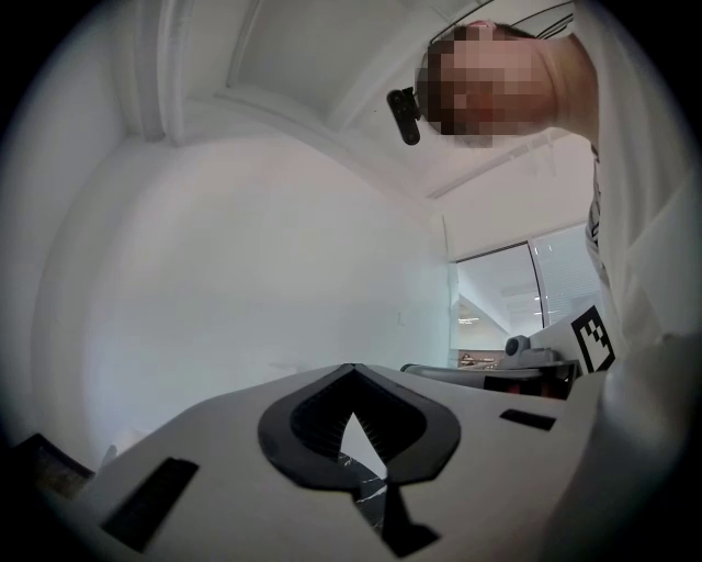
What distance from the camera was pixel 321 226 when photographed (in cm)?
100.1

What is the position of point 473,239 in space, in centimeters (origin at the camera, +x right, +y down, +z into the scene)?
(150.9, -52.3, 174.6)

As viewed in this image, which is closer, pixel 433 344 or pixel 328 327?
pixel 328 327

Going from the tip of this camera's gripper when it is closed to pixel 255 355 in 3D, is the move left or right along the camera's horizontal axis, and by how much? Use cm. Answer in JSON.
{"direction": "left", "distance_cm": 44.5}

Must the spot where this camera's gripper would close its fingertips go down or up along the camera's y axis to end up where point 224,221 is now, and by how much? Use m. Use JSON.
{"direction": "up", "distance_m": 0.357}

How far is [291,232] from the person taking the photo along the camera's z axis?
34.63 inches

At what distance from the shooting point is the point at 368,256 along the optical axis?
1161 millimetres

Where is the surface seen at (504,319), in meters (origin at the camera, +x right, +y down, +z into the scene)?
(4.056, 1.015, 3.417)

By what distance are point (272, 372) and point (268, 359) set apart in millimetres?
66

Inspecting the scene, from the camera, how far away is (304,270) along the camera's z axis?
0.881m

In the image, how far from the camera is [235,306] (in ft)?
2.143

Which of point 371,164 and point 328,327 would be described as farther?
point 371,164

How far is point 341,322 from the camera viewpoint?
937 millimetres

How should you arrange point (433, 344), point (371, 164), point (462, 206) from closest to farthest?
point (433, 344) < point (371, 164) < point (462, 206)

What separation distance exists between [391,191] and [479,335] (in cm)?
512.2

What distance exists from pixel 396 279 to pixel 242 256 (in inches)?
41.32

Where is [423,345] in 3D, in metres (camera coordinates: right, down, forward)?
(0.612, 0.537, 1.282)

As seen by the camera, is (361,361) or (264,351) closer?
(264,351)

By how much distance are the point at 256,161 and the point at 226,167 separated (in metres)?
0.189

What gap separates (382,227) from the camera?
132.7 centimetres

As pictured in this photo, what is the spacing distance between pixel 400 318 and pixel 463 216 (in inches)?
70.41

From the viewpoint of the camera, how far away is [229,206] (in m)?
0.701

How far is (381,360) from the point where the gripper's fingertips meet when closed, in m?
1.042

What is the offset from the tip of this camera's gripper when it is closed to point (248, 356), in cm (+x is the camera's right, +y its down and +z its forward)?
(-46.9, 28.0, 52.4)

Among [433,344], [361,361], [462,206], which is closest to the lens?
[361,361]

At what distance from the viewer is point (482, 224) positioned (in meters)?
1.671

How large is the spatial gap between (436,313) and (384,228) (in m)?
0.929
